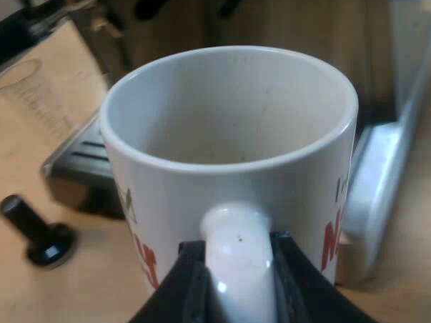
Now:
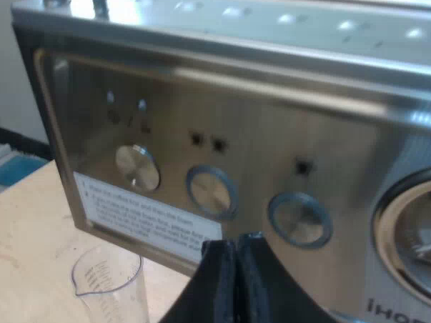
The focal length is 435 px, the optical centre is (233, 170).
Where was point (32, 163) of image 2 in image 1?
hidden
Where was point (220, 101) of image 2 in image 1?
out of view
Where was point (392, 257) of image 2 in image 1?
out of view
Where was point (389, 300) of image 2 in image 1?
out of view
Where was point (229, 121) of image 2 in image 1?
out of view
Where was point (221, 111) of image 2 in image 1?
out of view
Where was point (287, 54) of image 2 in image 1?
out of view
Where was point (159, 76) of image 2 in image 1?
out of view
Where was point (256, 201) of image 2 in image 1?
out of view
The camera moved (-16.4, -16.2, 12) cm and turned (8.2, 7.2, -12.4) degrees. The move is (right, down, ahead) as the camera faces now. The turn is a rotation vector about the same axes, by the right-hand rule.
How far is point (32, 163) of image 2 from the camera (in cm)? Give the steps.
Match in image 1: hidden, so can't triangulate
Depth ≈ 200.3 cm
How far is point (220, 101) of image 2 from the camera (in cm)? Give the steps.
Match in image 1: out of view, so can't triangulate
Depth ≈ 12.2 cm
